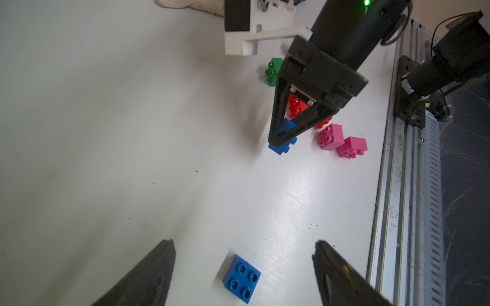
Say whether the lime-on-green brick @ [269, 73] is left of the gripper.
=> Nope.
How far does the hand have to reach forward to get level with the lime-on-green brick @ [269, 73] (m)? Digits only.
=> 0.268
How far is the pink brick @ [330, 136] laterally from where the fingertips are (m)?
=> right: 0.141
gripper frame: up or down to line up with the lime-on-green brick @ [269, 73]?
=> up
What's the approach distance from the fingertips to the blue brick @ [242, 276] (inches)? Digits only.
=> 2.0
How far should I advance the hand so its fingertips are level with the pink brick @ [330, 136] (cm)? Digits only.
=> 19.5
